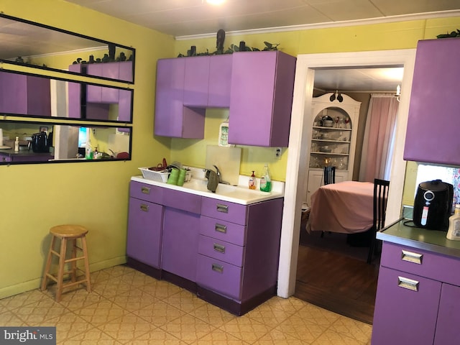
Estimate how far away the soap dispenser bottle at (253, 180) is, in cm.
348.4
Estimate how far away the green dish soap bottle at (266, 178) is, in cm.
337.7
